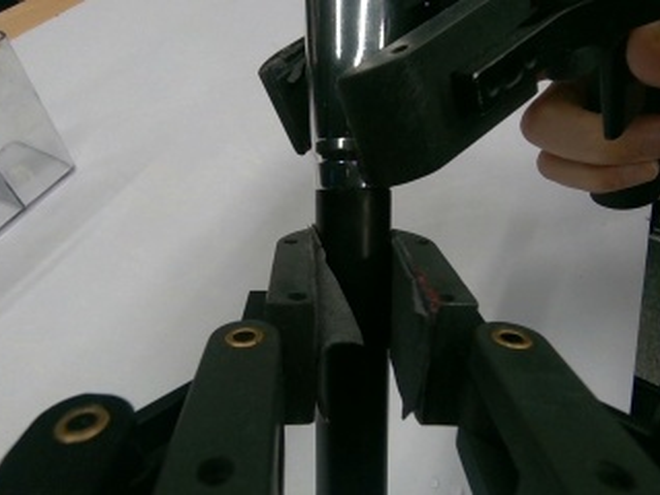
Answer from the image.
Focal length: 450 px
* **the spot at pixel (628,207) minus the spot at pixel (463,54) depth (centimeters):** 10
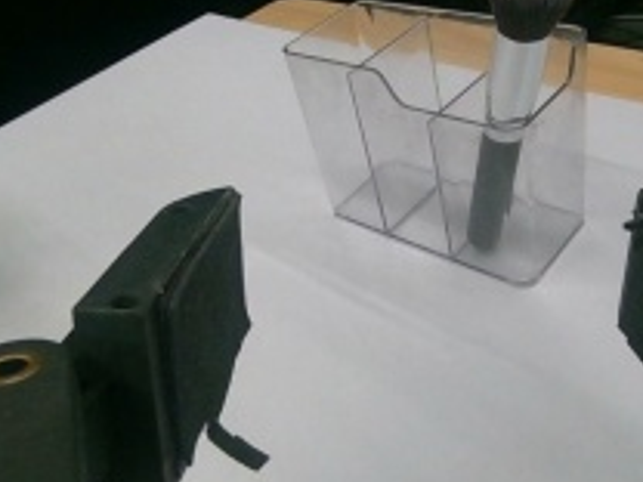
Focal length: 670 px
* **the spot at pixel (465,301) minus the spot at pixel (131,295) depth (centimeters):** 23
